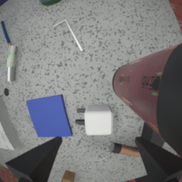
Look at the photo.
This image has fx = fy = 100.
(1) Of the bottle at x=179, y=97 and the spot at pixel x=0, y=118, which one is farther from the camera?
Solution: The spot at pixel x=0, y=118
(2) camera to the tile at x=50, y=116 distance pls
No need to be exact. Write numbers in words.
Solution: Sixteen centimetres
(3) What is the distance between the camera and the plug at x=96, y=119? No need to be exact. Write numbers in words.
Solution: Twelve centimetres
